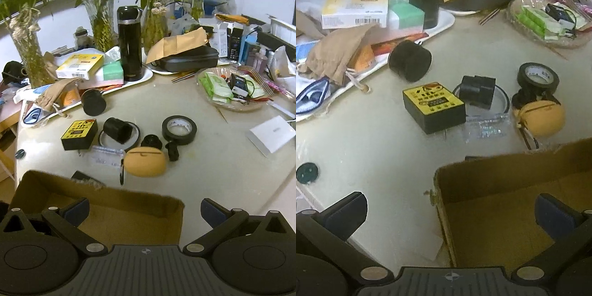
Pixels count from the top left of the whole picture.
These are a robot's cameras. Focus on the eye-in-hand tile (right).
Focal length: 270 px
Depth reading at the desk at (369,146) in mm?
Answer: Approx. 332 mm.
distance point (569,6) and the desk at (369,146)
I need it in mm.
Answer: Approx. 656 mm.
In this image, is point (569,6) over 900 mm away from the camera? True or false?
Answer: False.
nearer the camera? point (359,177) or point (442,3)
Answer: Point (359,177).
